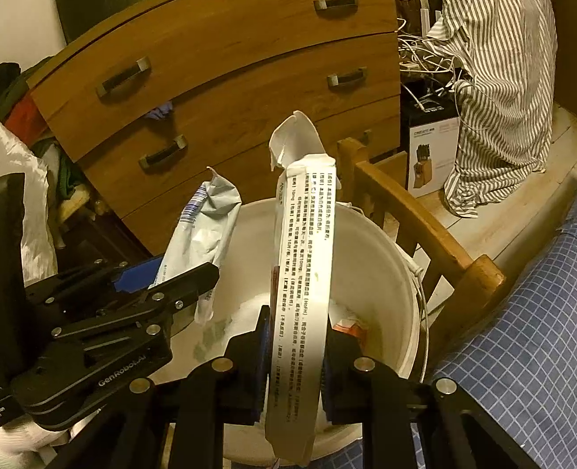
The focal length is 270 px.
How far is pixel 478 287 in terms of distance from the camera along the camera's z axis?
6.69 inches

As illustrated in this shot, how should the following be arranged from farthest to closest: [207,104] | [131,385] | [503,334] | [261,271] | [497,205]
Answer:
[497,205] → [207,104] → [261,271] → [503,334] → [131,385]

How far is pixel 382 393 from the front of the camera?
63 mm

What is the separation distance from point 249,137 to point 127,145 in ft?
0.808

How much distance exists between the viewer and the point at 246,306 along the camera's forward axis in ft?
1.144

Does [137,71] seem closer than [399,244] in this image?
No

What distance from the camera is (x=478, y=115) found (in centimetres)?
64.8

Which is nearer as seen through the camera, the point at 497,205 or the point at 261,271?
the point at 261,271

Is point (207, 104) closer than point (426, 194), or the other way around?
point (207, 104)

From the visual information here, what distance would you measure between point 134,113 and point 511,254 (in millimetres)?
1070

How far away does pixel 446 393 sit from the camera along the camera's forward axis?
0.195ft

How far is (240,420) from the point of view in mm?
64

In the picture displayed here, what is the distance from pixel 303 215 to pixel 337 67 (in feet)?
1.754

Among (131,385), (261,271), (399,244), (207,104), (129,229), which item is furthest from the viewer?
(129,229)

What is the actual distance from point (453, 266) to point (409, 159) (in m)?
0.638

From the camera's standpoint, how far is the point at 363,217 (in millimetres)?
233

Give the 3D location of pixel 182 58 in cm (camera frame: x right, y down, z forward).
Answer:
(-17.7, -29.6, 36.1)

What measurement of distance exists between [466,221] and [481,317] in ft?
2.420

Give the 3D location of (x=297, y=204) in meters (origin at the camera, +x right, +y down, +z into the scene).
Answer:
(0.003, -0.011, 0.095)

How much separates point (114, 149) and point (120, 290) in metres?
0.393

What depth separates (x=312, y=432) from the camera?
80 millimetres

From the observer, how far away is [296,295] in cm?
9.0

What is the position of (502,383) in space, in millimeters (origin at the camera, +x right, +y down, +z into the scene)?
(165, 113, 137)
